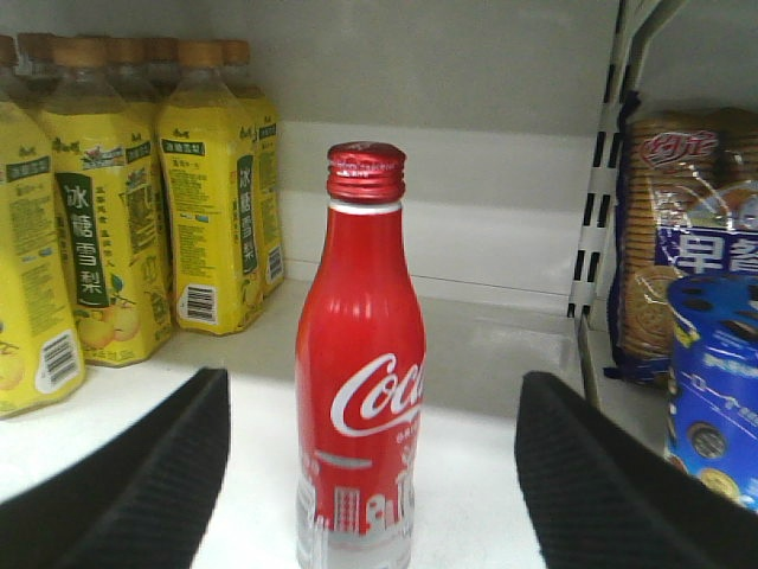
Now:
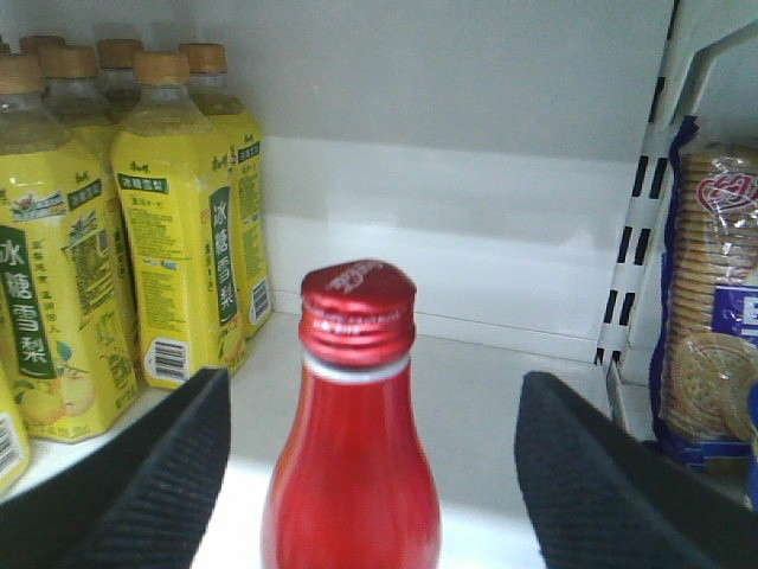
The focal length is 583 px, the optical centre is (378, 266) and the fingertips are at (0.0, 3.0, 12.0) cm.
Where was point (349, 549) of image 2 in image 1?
[360, 336]
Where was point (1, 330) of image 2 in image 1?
[66, 265]
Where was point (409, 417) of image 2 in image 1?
[401, 249]
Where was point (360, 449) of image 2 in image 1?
[367, 264]
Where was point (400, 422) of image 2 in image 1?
[396, 250]
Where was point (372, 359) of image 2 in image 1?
[376, 194]
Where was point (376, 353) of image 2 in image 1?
[379, 191]
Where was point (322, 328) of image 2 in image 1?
[343, 175]
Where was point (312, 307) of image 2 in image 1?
[336, 161]
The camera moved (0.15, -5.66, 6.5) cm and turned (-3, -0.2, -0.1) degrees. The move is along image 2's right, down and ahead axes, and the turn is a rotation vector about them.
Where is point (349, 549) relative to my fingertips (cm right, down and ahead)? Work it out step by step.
Match in image 1: (360, 336)
Lens distortion: small
Corrected for the turn = (360, 336) rotated by (3, 0.2, 0.1) degrees = (362, 305)
Parallax in y = 305 - 549 = -244 px
Pixels from centre = 305 - 266 = 39 px
Depth = (focal length * move down - pixels from centre * move ahead) / parallax = (583 * (-5.66) - 39 * 6.5) / (-244) = (-3299.78 - 253.5) / (-244) = -3553.28 / (-244) = 14.6 cm
Right of the camera = (x - centre x) * depth / focal length = (349 - 378) * 14.6 / 583 = -0.7 cm
Down from the camera = (y - centre y) * depth / focal length = (549 - 266) * 14.6 / 583 = 7.1 cm
From the fingertips = (right, down, depth) - fingertips = (-0.7, 7.1, 14.6) - (0.0, 3.0, 12.0) = (-0.7, 4.1, 2.6) cm
Would the fingertips close on that exact spot? no
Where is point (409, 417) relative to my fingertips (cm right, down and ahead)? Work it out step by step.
Match in image 1: (401, 249)
Lens distortion: small
Corrected for the turn = (401, 249) rotated by (3, 0.2, 0.1) degrees = (403, 218)
Parallax in y = 218 - 417 = -199 px
Pixels from centre = 218 - 266 = -48 px
Depth = (focal length * move down - pixels from centre * move ahead) / parallax = (583 * (-5.66) - (-48) * 6.5) / (-199) = (-3299.78 - (-312)) / (-199) = -2987.78 / (-199) = 15.0 cm
Right of the camera = (x - centre x) * depth / focal length = (409 - 378) * 15.0 / 583 = 0.8 cm
Down from the camera = (y - centre y) * depth / focal length = (417 - 266) * 15.0 / 583 = 3.9 cm
From the fingertips = (right, down, depth) - fingertips = (0.8, 3.9, 15.0) - (0.0, 3.0, 12.0) = (0.8, 0.9, 3.0) cm
Would the fingertips close on that exact spot? no
